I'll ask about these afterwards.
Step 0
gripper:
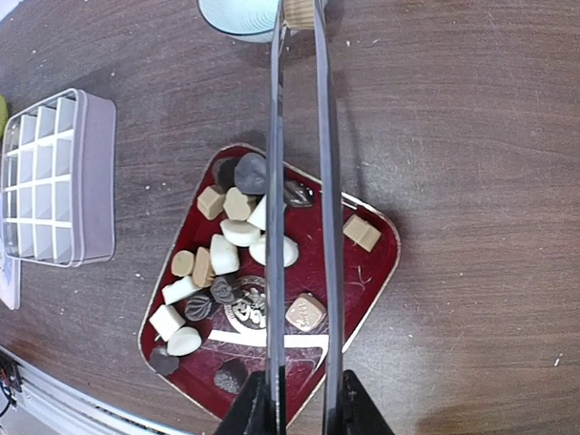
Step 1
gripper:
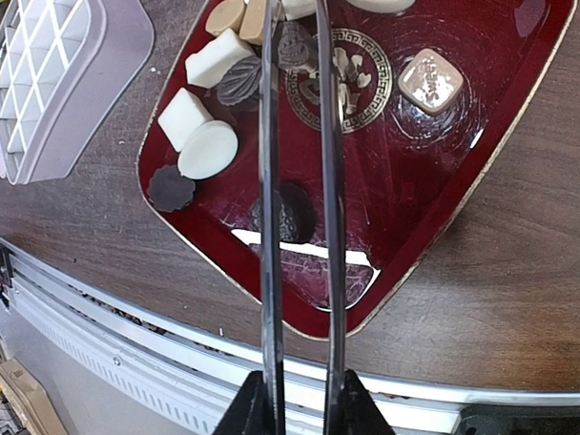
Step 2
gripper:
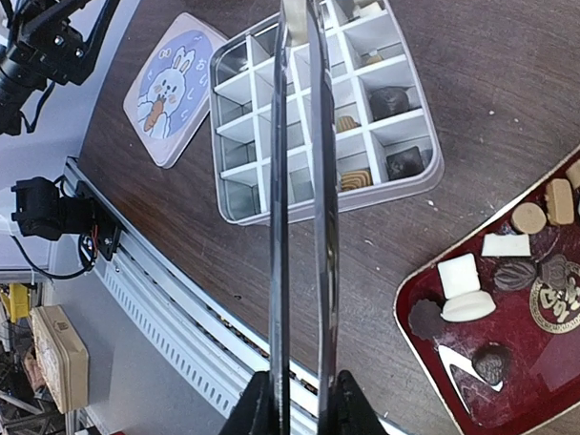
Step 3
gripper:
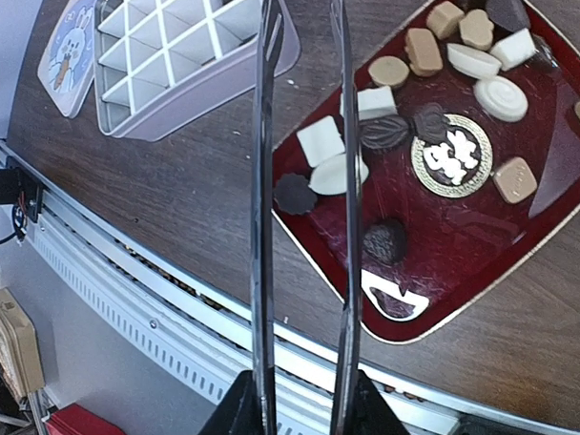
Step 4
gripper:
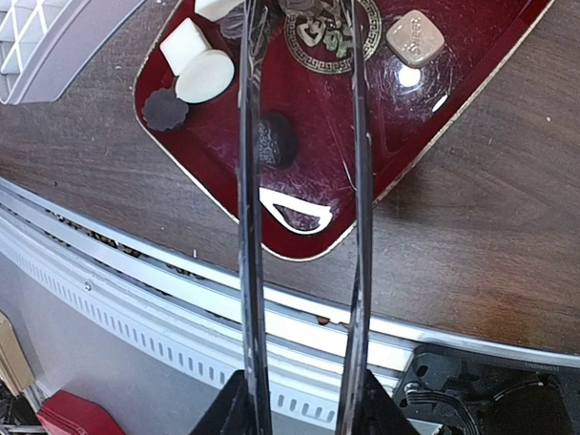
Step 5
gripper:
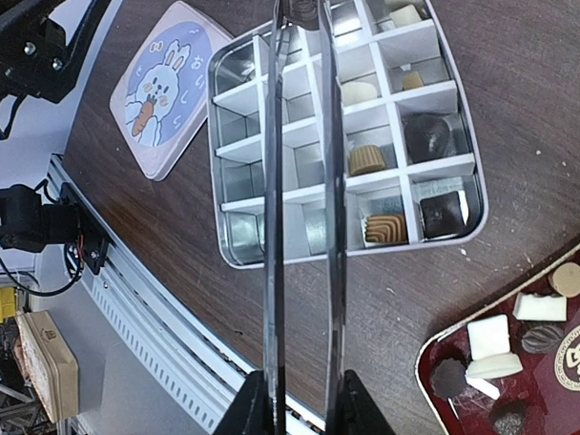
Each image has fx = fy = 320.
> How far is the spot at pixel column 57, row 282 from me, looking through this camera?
about 0.508 m
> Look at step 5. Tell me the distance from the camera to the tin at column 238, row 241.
about 0.242 m
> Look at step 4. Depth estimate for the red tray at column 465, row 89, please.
about 0.137 m
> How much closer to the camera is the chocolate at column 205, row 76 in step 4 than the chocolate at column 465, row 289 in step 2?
0.033 m
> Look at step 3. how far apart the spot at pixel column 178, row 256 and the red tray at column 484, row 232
about 0.260 m
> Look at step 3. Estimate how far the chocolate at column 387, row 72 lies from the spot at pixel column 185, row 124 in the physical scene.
about 0.183 m
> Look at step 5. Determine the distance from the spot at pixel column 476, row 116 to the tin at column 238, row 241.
about 0.200 m
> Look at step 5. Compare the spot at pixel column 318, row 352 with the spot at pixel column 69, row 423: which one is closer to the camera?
the spot at pixel column 318, row 352
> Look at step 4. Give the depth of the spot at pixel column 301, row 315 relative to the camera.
about 0.220 m
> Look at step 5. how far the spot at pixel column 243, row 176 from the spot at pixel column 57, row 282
about 0.507 m
